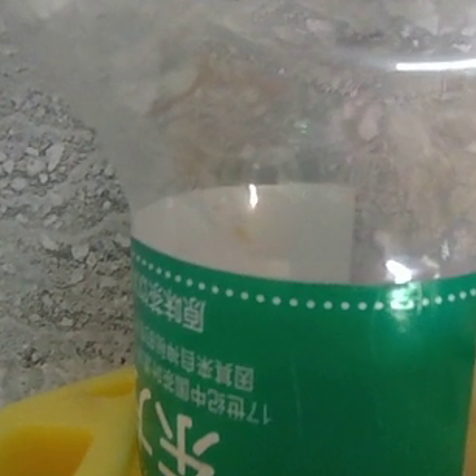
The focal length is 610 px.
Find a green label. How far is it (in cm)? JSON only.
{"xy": [307, 407], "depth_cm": 5.3}
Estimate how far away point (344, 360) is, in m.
0.052
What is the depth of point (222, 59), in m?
0.093
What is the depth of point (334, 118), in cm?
9.7
